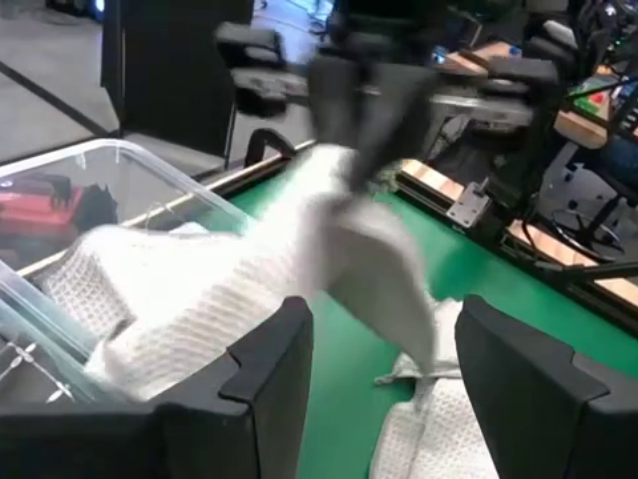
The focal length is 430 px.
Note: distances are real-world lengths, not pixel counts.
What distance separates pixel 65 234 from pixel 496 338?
18.77 inches

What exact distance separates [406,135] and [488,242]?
2.038 ft

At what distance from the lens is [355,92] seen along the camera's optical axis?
227mm

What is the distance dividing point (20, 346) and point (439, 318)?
1.379 feet

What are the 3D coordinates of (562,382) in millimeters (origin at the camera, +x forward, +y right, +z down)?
(60, 36, 21)

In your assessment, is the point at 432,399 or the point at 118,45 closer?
the point at 432,399

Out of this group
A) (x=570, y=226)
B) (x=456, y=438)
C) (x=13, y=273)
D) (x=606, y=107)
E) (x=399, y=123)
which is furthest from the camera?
(x=570, y=226)

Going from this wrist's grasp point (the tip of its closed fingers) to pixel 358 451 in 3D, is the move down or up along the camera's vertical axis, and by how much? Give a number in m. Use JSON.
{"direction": "down", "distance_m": 0.195}

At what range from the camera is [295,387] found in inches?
3.24

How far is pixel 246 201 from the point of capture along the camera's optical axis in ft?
2.275

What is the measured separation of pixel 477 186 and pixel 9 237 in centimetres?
78.7

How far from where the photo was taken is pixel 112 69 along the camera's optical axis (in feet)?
7.095

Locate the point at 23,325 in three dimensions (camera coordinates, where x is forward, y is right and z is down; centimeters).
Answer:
(27.4, -18.3, 5.3)

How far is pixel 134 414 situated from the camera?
3.5 centimetres

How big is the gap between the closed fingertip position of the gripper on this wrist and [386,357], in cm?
44.6

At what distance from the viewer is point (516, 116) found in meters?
0.234

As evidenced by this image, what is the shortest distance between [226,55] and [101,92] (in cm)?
256.4

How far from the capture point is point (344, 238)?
0.221m

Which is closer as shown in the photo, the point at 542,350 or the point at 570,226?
the point at 542,350

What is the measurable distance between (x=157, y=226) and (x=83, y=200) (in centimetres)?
7.8

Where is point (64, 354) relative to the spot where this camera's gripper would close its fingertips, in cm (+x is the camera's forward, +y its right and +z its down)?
(16.1, -17.2, 5.0)

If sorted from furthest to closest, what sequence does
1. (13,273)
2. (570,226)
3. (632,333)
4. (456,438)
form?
(570,226), (632,333), (456,438), (13,273)

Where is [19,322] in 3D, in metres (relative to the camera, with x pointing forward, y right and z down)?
(0.275, -0.186, 0.052)

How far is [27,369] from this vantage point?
0.256 m

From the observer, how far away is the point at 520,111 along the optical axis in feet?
0.757

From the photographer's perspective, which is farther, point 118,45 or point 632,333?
point 118,45

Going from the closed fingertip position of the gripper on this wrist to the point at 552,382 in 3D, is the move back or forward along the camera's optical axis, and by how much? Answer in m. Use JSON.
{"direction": "back", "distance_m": 0.047}
